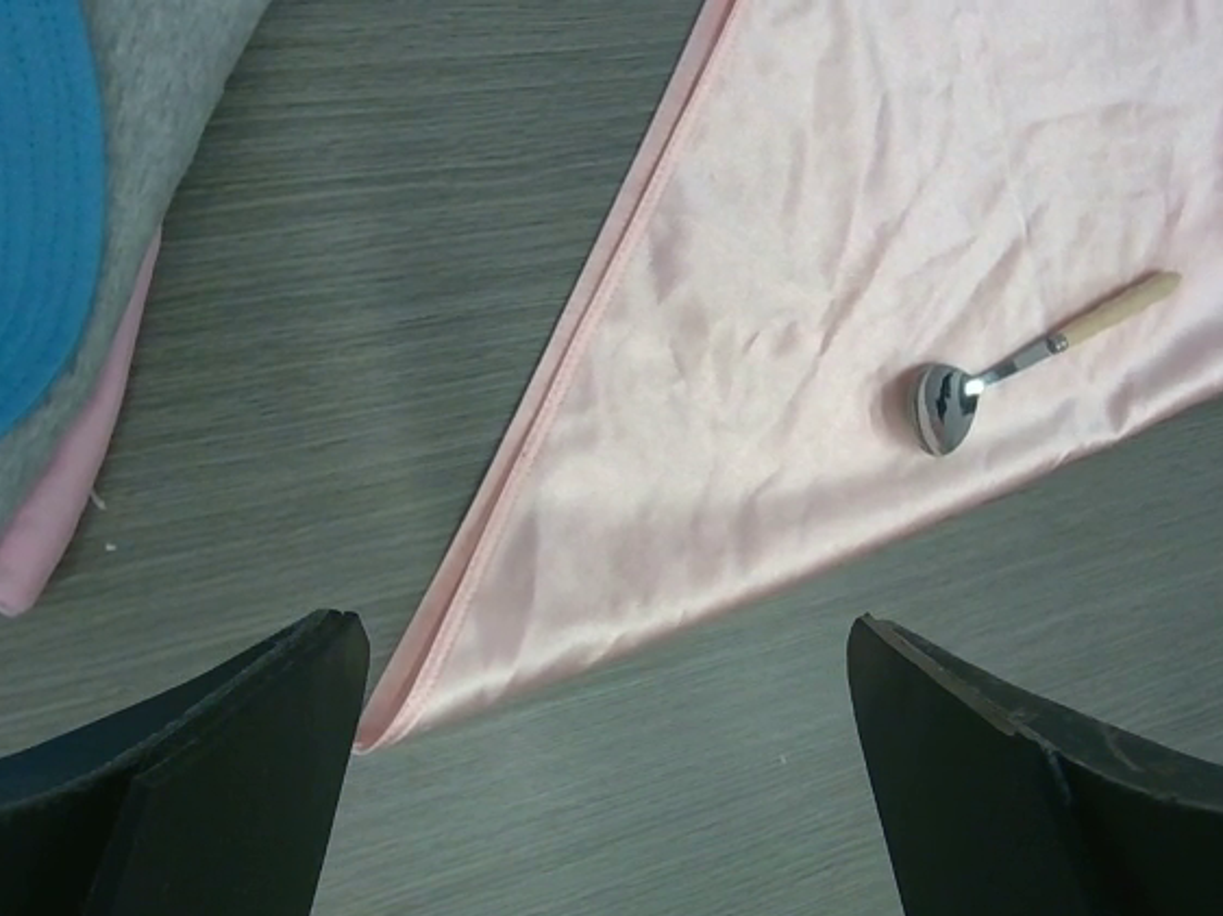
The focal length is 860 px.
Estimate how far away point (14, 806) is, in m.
0.066
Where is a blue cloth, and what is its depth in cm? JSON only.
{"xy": [16, 125], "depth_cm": 22.2}
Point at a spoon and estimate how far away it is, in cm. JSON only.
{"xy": [949, 392], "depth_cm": 37.2}
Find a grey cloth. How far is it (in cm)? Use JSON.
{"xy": [166, 53], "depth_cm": 23.5}
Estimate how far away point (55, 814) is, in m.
0.067
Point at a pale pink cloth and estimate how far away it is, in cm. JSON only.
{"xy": [875, 186], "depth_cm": 35.6}
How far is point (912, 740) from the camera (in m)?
0.118
